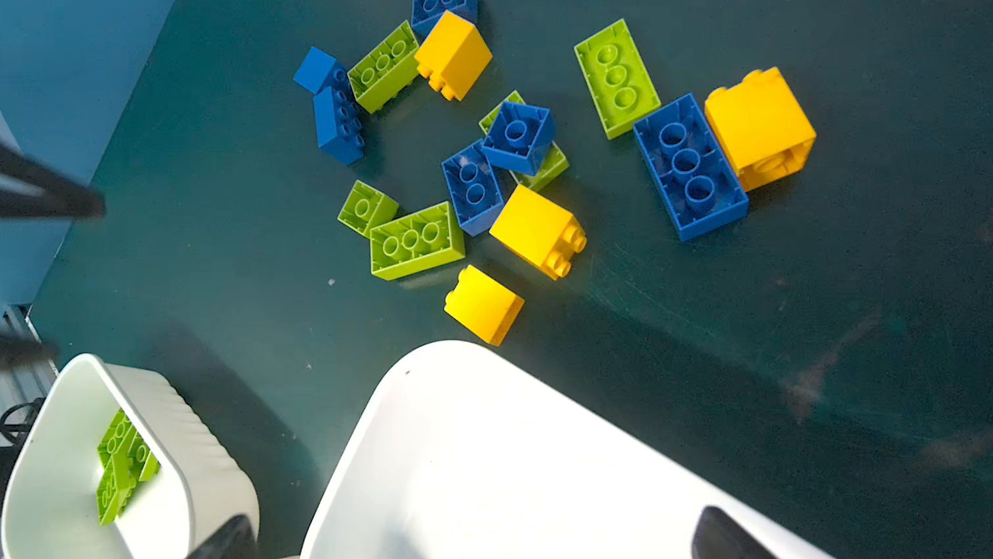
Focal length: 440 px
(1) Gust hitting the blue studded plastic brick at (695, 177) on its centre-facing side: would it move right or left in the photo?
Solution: right
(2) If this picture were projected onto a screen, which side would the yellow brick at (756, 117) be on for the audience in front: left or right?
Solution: right
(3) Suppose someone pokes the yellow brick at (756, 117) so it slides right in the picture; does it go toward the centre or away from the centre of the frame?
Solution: away from the centre
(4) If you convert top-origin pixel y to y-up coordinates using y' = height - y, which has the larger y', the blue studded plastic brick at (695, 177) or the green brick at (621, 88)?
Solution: the green brick
